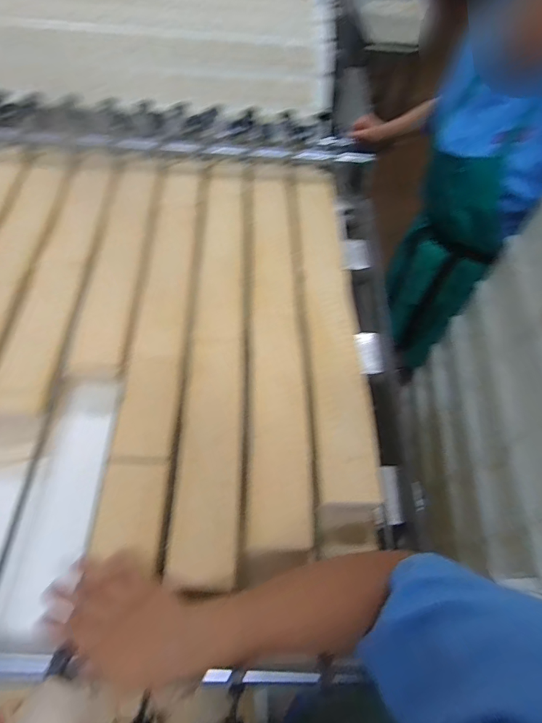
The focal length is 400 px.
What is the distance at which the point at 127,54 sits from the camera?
46.23 inches

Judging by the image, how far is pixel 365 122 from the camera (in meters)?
1.148

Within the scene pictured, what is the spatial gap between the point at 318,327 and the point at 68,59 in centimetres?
117.7

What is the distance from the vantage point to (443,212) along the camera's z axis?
0.977m

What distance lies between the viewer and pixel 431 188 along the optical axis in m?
0.981

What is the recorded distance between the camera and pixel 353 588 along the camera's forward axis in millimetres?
462

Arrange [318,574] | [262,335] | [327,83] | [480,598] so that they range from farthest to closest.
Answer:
[327,83] → [262,335] → [318,574] → [480,598]

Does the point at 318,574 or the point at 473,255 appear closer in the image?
the point at 318,574

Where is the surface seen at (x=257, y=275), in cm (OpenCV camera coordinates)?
(-2.3, -14.6, 68.7)

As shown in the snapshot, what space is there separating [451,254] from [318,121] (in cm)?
46.8

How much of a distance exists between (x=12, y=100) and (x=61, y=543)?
3.454 ft

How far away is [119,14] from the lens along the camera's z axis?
4.232 feet

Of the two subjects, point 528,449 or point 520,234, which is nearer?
point 528,449

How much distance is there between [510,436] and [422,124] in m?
0.768

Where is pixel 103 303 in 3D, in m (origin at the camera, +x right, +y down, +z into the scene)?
(-0.268, -0.093, 0.645)

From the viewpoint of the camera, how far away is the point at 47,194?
0.770 meters

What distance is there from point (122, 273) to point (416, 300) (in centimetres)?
84.9

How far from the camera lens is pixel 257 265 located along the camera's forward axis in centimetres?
70.0

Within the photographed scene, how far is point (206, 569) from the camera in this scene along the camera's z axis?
44.8 cm

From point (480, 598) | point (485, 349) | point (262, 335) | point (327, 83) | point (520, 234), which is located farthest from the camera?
point (327, 83)

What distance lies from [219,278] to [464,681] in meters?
0.578

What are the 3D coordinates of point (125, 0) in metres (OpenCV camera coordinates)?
(-0.468, -1.157, 1.293)

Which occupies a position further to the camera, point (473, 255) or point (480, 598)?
point (473, 255)
